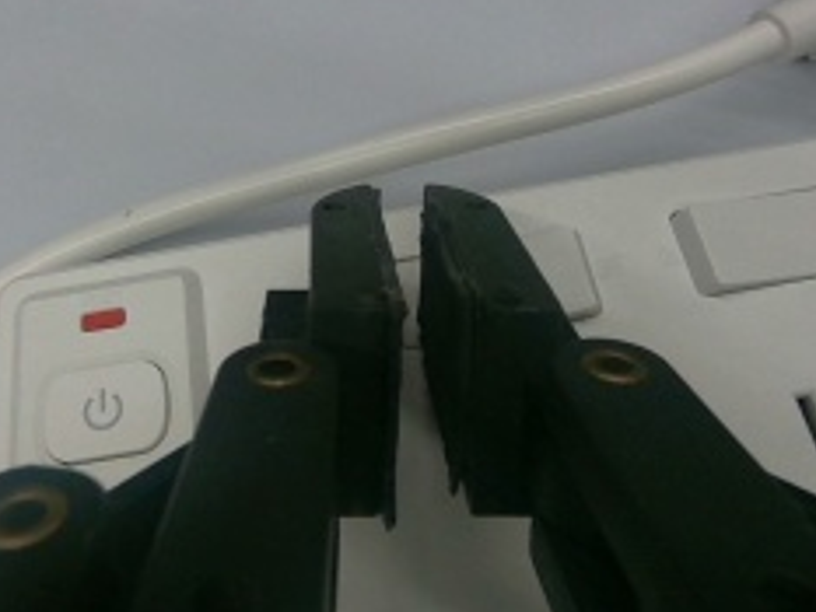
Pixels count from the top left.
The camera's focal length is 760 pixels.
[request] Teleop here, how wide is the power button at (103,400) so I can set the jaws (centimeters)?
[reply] Around 1.2 cm
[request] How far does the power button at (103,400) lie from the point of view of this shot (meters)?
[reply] Around 0.109 m
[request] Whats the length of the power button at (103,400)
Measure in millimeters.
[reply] Around 18 mm
